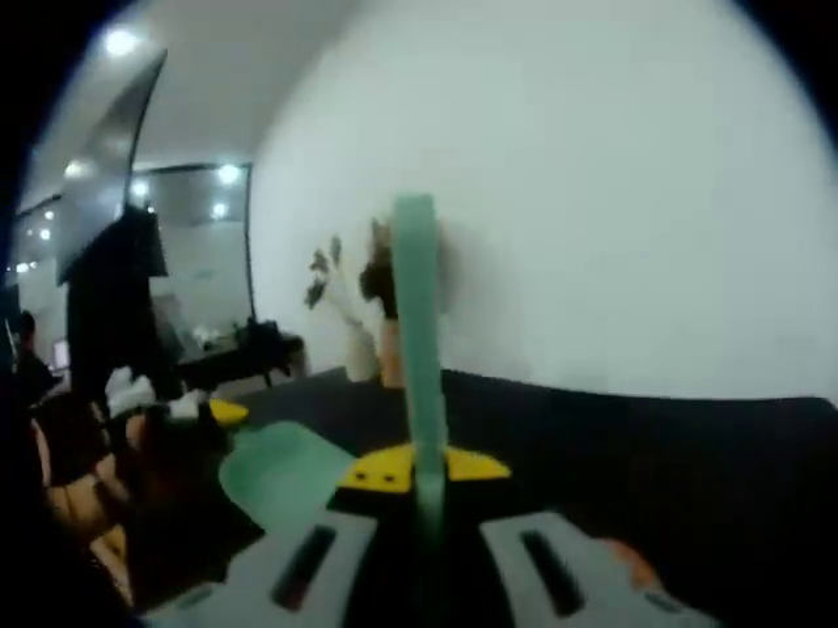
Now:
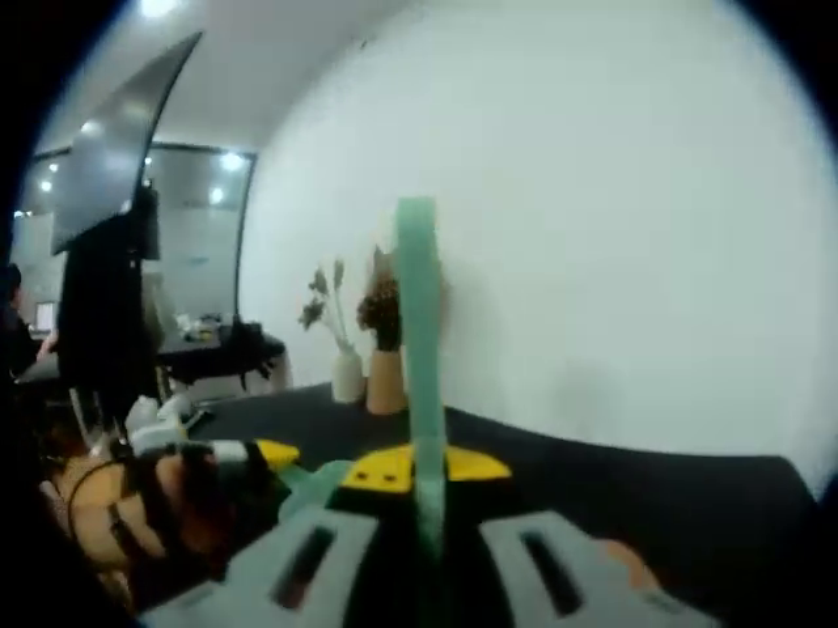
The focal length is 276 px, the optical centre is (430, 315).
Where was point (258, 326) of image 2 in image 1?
[274, 324]
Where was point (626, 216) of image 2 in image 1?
[619, 145]
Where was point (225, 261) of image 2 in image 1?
[236, 270]
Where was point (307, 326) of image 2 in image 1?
[311, 306]
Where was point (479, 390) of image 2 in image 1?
[496, 351]
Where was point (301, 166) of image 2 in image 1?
[296, 164]
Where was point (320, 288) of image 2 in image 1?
[320, 267]
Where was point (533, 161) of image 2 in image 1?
[516, 109]
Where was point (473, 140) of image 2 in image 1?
[454, 102]
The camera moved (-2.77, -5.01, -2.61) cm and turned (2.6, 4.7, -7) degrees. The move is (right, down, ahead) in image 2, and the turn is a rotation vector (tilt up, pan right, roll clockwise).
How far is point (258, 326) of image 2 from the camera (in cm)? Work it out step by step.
In image 1: (274, 324)
Lens distortion: too large to triangulate
Depth ~ 112.3 cm
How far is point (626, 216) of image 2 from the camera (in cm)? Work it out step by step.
In image 1: (619, 145)
Lens distortion: too large to triangulate
Depth ~ 36.0 cm
